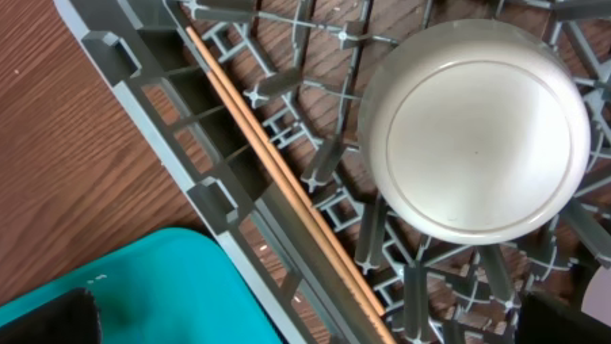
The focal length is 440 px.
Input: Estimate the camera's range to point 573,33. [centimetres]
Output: Point 573,33 sits about 24.6 centimeters away.
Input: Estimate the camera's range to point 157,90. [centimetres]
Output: Point 157,90 sits about 26.4 centimeters away.
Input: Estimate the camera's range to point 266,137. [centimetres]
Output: Point 266,137 sits about 30.1 centimeters away.
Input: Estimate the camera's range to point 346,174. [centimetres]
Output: Point 346,174 sits about 31.1 centimeters away.
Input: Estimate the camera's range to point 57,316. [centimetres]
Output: Point 57,316 sits about 8.2 centimeters away.
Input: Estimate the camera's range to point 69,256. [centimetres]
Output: Point 69,256 sits about 40.3 centimeters away.
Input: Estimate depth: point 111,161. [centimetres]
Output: Looks like 36.2 centimeters.
